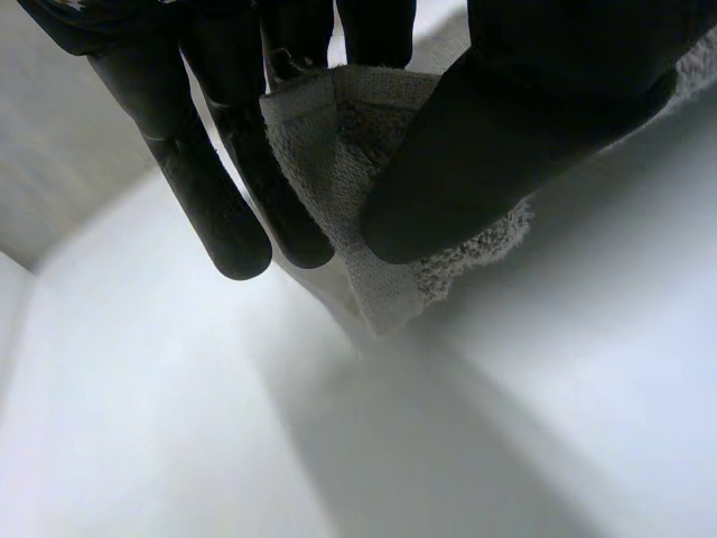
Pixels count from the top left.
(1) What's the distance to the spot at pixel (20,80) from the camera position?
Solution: about 553 millimetres
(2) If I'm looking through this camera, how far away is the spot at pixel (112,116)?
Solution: about 615 millimetres
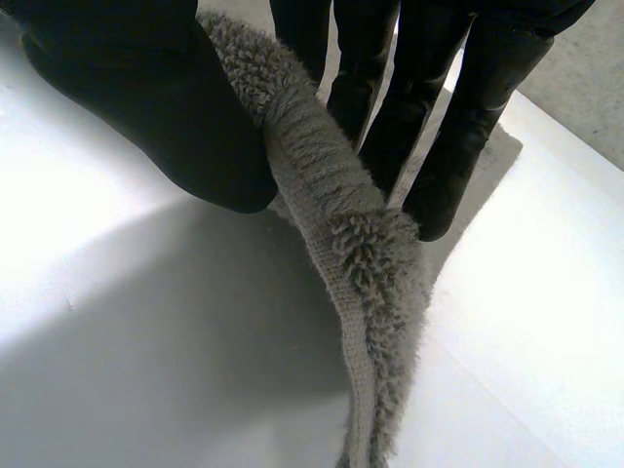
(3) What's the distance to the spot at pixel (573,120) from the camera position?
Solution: about 554 millimetres
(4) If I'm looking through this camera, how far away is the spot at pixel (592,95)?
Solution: about 531 millimetres
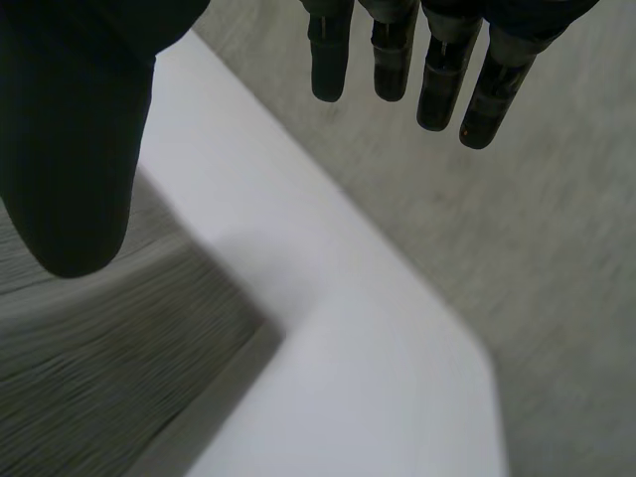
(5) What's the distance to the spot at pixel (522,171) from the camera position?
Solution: about 518 millimetres
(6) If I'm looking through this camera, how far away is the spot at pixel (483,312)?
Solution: about 591 millimetres
